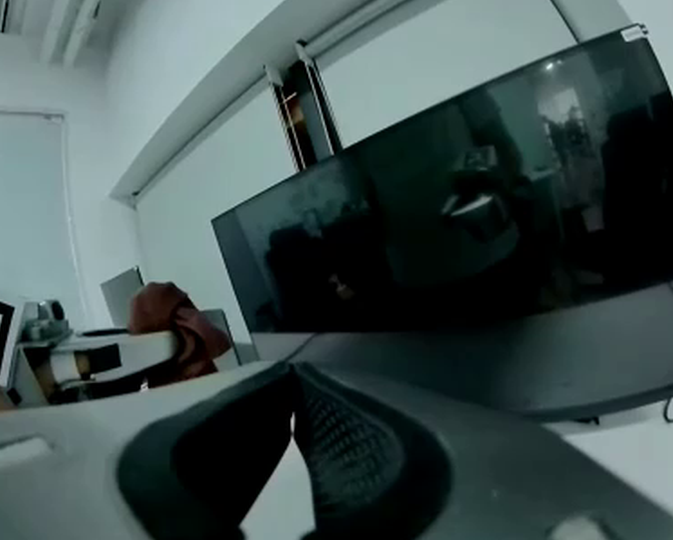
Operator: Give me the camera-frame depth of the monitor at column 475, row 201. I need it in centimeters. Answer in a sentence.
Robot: The distance from the camera to the monitor at column 475, row 201 comes out to 24.3 cm.
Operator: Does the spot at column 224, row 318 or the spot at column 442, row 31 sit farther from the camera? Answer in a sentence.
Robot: From the camera's viewpoint, the farther of the spot at column 224, row 318 and the spot at column 442, row 31 is the spot at column 224, row 318.
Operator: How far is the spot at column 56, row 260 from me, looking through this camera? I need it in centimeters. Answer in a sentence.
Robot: The camera sees the spot at column 56, row 260 at a depth of 104.9 cm.
